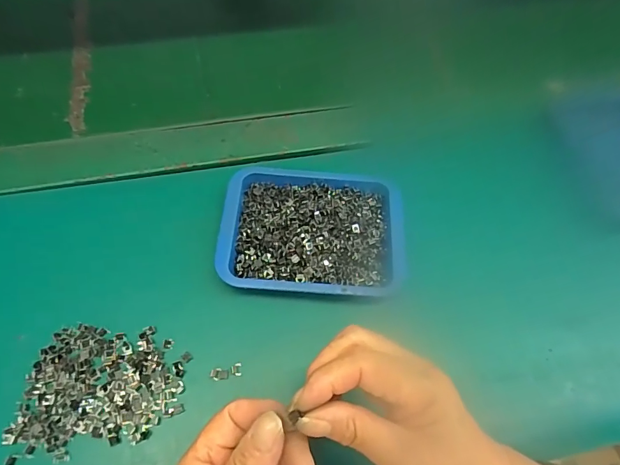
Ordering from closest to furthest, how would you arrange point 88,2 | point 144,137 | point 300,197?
point 300,197 → point 144,137 → point 88,2

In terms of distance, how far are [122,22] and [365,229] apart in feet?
1.334

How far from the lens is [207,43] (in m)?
0.489

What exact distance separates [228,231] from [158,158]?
4.66 inches

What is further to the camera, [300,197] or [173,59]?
[173,59]

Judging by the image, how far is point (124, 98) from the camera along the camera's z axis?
445mm

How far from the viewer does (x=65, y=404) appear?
0.295m

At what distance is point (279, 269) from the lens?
338 millimetres

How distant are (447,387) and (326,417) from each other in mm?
64

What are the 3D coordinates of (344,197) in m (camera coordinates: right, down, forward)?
(0.032, -0.032, 0.378)

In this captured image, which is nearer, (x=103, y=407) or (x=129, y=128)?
(x=103, y=407)

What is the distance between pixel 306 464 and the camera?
0.686 ft

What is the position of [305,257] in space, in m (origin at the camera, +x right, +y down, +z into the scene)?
(-0.003, 0.021, 0.339)

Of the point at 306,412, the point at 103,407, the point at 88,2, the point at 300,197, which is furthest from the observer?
the point at 88,2

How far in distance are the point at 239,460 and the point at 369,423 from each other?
68 millimetres

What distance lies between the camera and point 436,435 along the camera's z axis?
0.669ft

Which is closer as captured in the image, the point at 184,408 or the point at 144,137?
the point at 184,408

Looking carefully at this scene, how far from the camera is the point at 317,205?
364mm

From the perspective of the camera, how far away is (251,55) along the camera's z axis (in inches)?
18.95

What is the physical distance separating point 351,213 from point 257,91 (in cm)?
19.2

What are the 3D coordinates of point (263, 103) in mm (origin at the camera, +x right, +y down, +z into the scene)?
(-52, -142, 451)

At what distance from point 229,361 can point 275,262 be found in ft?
0.285

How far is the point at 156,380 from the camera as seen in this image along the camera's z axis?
1.005ft
